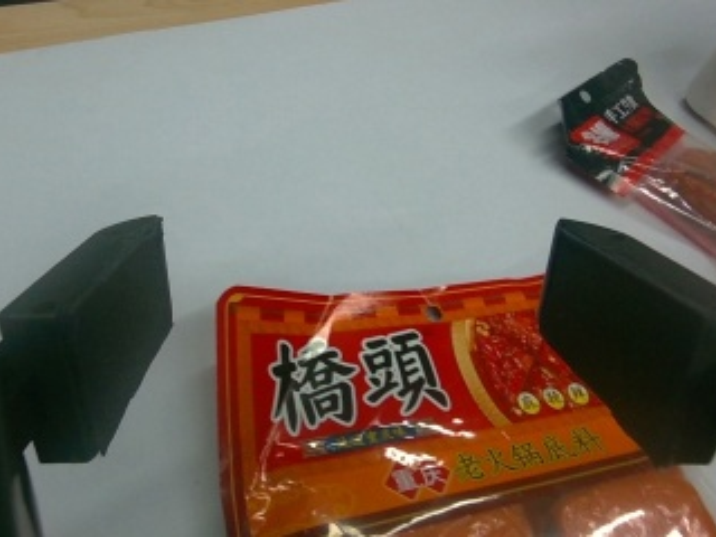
measured depth of the point at [314, 220]: 22.6 centimeters.
depth reading for the large orange packet located at [410, 448]: 16.6 centimeters.
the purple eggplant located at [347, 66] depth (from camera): Purple eggplant not visible.
small sachet position in the image: [670, 168]
